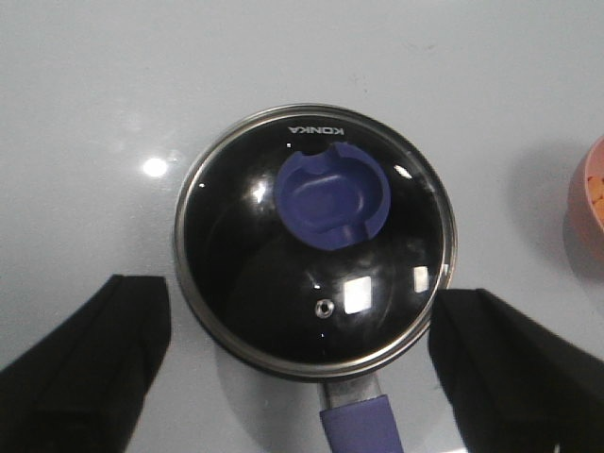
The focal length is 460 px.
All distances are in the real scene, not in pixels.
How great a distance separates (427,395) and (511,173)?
0.681 feet

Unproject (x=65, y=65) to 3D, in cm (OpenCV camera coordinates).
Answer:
(-20.7, -12.2, 40.7)

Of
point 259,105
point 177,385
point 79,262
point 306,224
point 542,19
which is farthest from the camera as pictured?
point 542,19

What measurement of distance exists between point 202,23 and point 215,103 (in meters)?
0.092

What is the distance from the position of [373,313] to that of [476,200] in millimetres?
190

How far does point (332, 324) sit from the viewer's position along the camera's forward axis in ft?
0.827

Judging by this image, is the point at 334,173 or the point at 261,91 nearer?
the point at 334,173

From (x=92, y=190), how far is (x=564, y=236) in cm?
39.1

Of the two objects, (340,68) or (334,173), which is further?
(340,68)

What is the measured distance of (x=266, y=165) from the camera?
288mm

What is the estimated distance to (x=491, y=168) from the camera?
1.360 feet

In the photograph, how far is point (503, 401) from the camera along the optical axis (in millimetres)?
76

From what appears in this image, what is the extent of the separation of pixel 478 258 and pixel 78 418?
0.358m

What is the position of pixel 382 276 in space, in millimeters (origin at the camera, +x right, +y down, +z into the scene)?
(46, 41, 266)

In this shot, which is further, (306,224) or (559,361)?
(306,224)

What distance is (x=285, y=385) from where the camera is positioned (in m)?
0.326

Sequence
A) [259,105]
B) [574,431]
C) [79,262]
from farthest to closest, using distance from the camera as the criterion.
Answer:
[259,105]
[79,262]
[574,431]

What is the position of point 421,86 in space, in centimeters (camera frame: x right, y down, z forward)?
(11.3, -11.3, 44.2)

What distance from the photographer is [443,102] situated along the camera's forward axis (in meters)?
0.437

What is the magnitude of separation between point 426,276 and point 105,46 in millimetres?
344

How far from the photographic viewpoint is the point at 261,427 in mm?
315

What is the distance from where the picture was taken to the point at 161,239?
1.172ft

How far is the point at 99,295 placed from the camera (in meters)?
0.097
